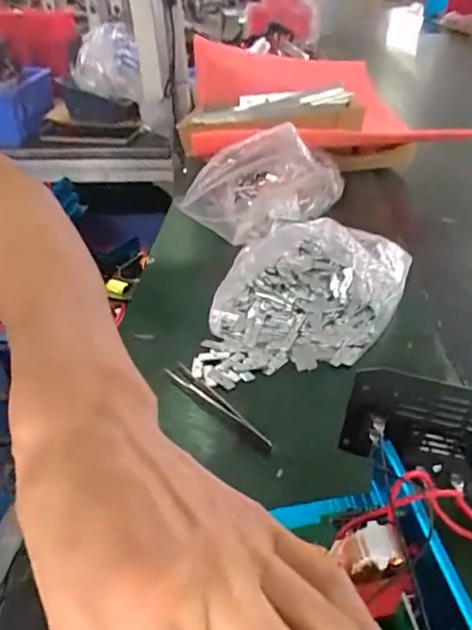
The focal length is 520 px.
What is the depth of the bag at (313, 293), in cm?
46.4
